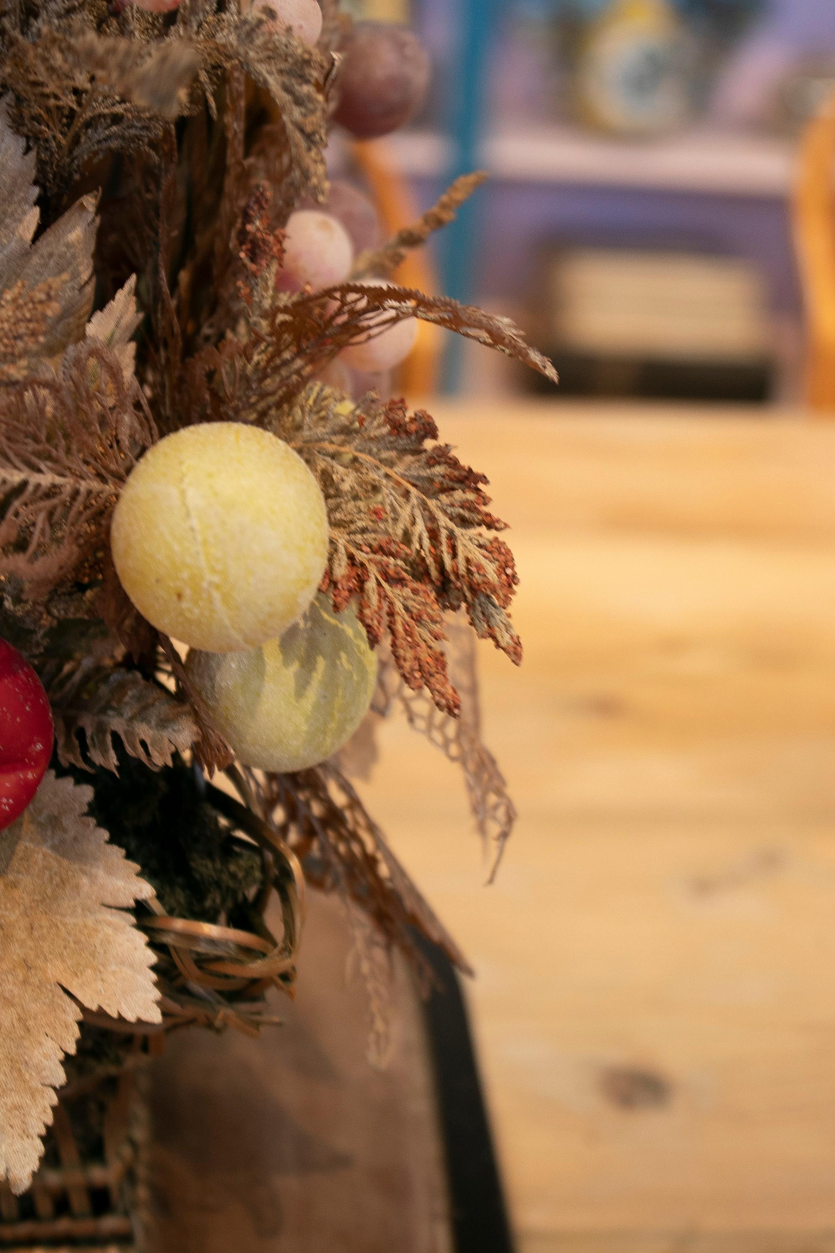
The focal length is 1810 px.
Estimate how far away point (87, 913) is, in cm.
41.5
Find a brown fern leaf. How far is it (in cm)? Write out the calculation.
Location: (331, 330)
Edge pixels: (216, 375), (508, 320)
Span in pixels = √((508 − 216)² + (375 − 320)²) = 297 px
Physical span ≈ 6.6 cm
Depth = focal length × physical span / span in pixels = 1810 × 6.6 / 297 = 40.2 cm
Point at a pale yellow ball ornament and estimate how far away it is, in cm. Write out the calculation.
Location: (221, 535)
Edge pixels: (218, 422), (223, 650)
Span in pixels = √((223 − 218)² + (650 − 422)²) = 228 px
Physical span ≈ 4.7 cm
Depth = focal length × physical span / span in pixels = 1810 × 4.7 / 228 = 37.3 cm
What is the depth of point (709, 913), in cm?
68.7
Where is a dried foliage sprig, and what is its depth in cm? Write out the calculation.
Location: (403, 531)
Edge pixels: (321, 386), (456, 712)
Span in pixels = √((456 − 321)² + (712 − 386)²) = 353 px
Physical span ≈ 7.7 cm
Depth = focal length × physical span / span in pixels = 1810 × 7.7 / 353 = 39.5 cm
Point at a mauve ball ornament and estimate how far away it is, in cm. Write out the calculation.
Location: (381, 79)
Edge pixels: (367, 138), (392, 24)
Span in pixels = √((392 − 367)² + (138 − 24)²) = 117 px
Physical span ≈ 3.3 cm
Depth = focal length × physical span / span in pixels = 1810 × 3.3 / 117 = 51.1 cm
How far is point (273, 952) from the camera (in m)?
0.434
